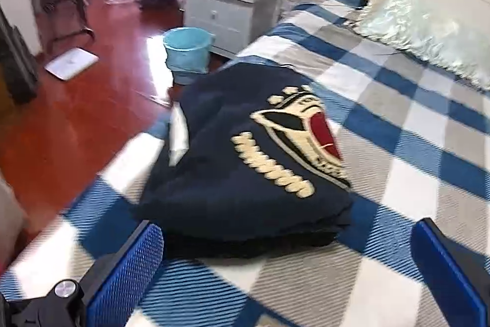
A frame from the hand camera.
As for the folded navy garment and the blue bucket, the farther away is the blue bucket.
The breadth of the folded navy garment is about 30.0 centimeters.
